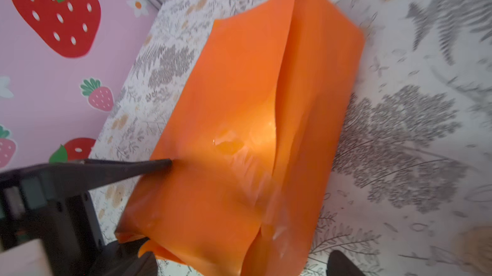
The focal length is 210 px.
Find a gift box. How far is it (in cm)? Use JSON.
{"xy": [226, 213], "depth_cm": 12.7}
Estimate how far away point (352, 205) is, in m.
0.164
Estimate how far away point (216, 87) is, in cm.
17.8
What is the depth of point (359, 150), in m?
0.175
